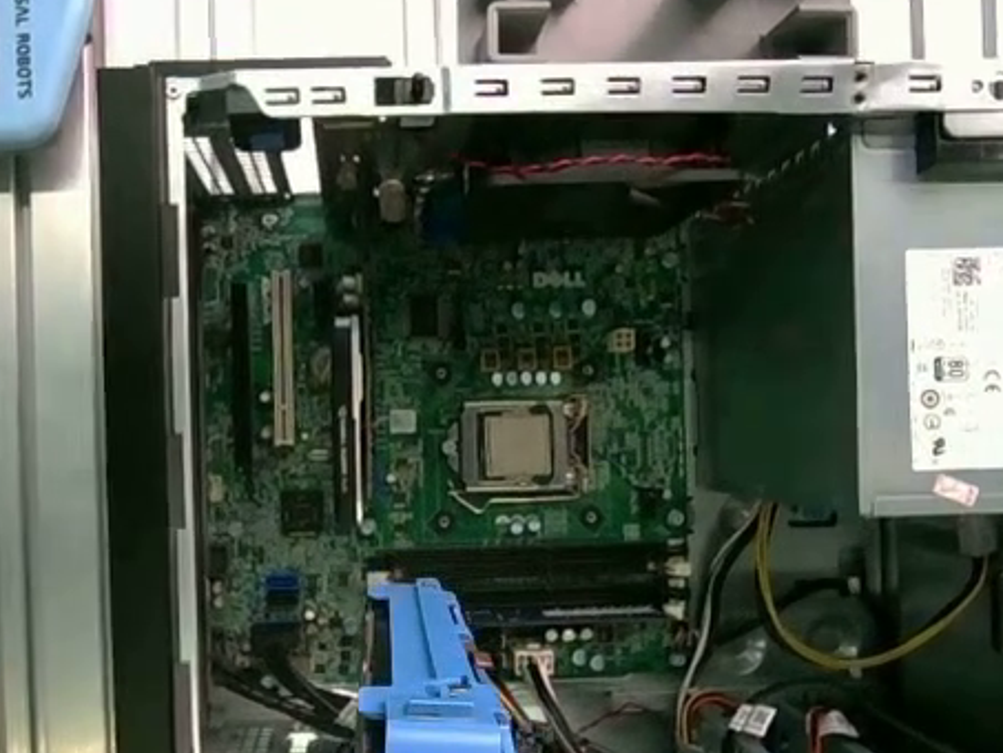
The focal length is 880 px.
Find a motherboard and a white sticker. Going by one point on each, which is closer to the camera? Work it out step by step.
Motherboard: at (452, 410), depth ≈ 44.2 cm
White sticker: at (968, 399), depth ≈ 30.5 cm
Comparison: 30.5 < 44.2
Closer to the camera: white sticker
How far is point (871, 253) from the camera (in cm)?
30.5
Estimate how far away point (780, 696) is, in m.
0.443
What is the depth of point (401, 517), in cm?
44.1
